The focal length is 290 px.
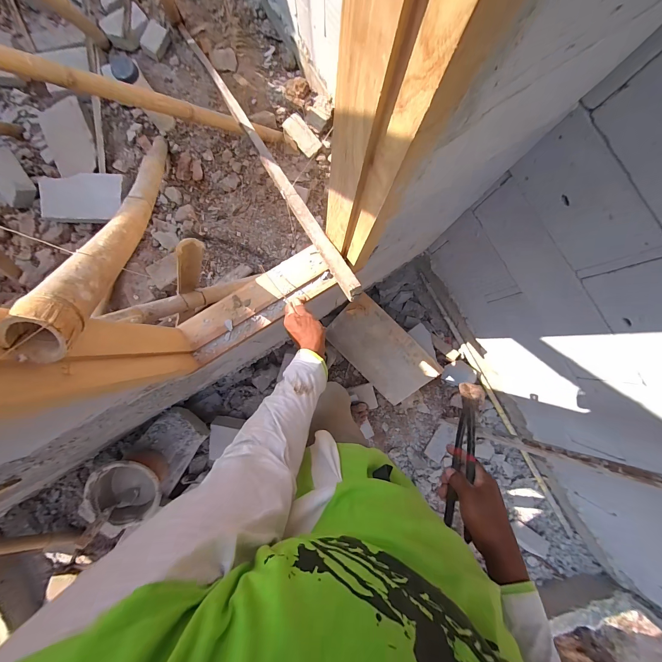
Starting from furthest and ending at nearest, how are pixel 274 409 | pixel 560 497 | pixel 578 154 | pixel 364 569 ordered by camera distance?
pixel 560 497, pixel 578 154, pixel 274 409, pixel 364 569

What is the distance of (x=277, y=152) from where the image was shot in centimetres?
146.5

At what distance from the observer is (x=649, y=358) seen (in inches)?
26.83

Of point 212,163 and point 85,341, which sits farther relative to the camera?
point 212,163

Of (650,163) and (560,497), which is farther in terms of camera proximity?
(560,497)

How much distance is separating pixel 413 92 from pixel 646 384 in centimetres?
93.6

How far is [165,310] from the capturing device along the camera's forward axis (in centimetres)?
81.6

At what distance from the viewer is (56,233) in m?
1.461

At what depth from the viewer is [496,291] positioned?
105.4cm

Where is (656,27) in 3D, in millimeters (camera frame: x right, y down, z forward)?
(453, -422, 407)

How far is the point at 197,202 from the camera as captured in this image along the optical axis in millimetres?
1444

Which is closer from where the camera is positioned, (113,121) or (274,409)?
(274,409)

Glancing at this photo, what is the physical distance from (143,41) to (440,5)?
2196 millimetres

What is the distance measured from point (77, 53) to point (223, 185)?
3.285ft

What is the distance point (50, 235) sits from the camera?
145.8 cm

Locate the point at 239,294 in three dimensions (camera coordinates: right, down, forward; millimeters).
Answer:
(-207, -82, 662)

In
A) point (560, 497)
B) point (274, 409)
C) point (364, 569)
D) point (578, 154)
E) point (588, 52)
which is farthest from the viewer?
point (560, 497)

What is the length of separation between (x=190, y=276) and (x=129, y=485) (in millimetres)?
1003

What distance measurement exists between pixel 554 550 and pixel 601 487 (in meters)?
0.615

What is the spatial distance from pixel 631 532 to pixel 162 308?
1844 mm

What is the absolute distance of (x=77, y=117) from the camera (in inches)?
57.78

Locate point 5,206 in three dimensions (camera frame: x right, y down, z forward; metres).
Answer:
(-1.678, -0.644, 1.508)

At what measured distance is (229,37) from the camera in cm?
153.2
